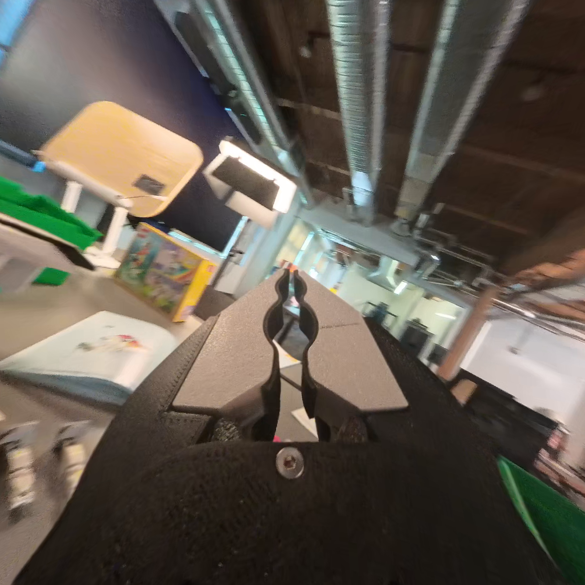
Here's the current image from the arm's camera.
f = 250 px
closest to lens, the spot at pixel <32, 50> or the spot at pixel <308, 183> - The spot at pixel <32, 50>.
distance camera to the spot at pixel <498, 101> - 7.7 ft.
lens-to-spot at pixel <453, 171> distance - 11.2 ft.
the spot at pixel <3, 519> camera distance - 0.4 ft.
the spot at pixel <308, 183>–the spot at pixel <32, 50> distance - 14.2 ft.
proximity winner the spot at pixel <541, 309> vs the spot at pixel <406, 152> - The spot at pixel <406, 152>.
